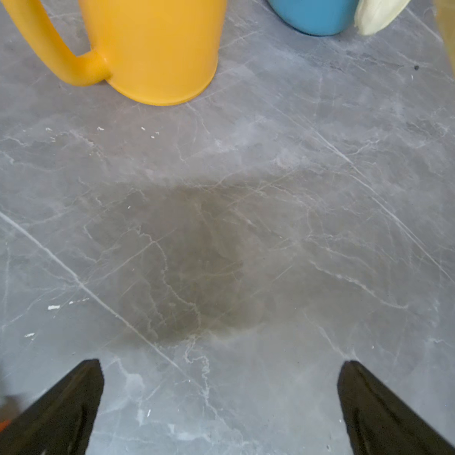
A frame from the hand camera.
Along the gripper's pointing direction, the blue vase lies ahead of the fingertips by 211 millimetres.
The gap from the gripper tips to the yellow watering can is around 164 millimetres.
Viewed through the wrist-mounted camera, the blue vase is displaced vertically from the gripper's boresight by 141 millimetres up.
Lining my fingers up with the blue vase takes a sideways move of 91 millimetres to the right.
